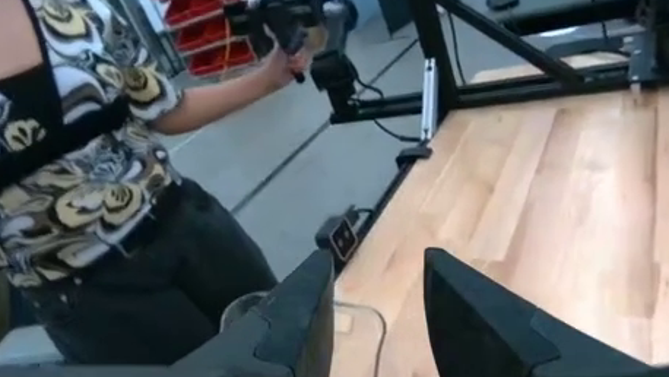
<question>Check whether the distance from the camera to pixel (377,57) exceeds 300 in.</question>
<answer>No.</answer>
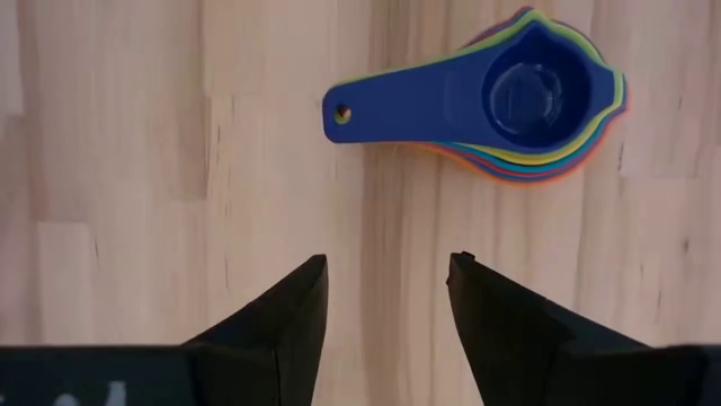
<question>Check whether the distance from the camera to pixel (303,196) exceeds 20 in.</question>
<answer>No.</answer>
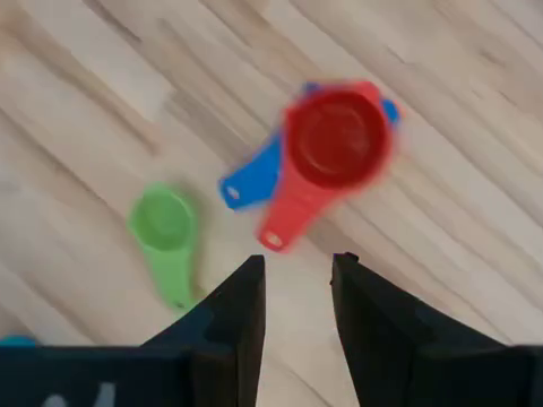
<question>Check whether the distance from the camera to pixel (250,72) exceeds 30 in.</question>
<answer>No.</answer>
